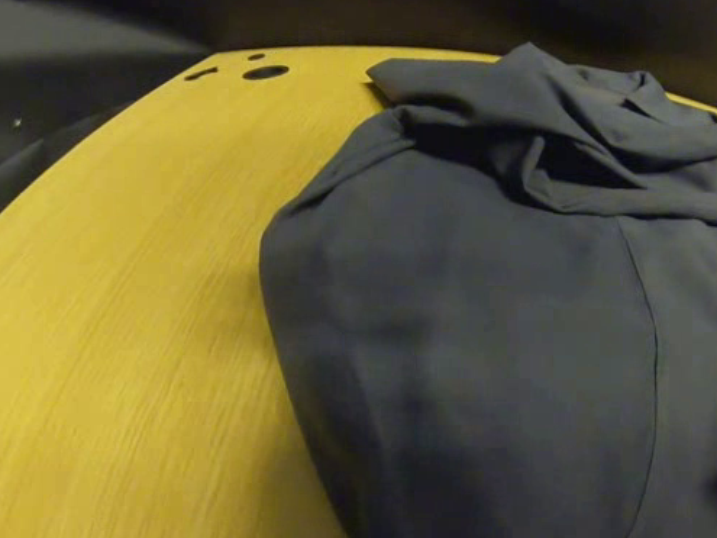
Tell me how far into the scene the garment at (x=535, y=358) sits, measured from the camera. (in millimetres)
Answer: 165 millimetres
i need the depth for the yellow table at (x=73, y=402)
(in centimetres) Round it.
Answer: 17 centimetres
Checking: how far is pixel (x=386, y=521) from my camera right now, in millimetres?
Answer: 122 millimetres
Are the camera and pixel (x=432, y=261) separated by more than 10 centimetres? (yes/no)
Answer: Yes
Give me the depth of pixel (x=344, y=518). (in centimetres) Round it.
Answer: 13 centimetres
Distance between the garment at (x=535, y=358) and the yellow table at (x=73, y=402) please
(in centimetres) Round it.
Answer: 20 centimetres
